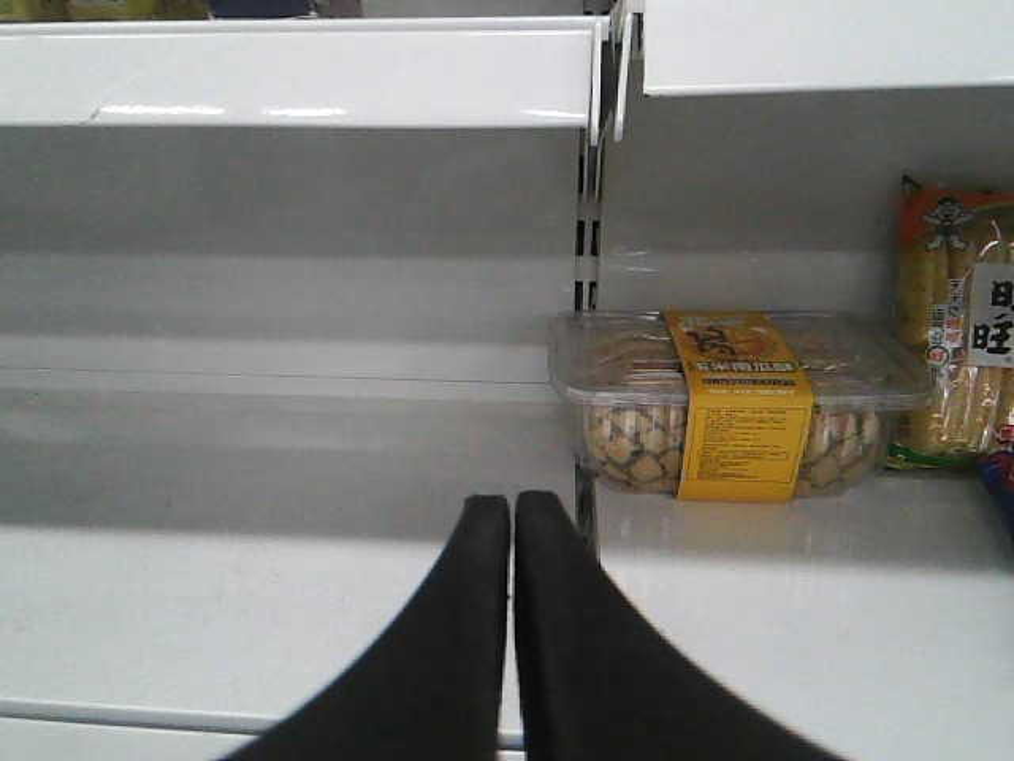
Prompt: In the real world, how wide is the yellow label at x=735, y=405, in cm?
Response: 7.2 cm

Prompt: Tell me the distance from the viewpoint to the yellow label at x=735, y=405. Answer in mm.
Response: 468 mm

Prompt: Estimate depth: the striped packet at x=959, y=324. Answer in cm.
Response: 52.4 cm

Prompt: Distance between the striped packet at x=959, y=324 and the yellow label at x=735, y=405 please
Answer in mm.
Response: 183 mm

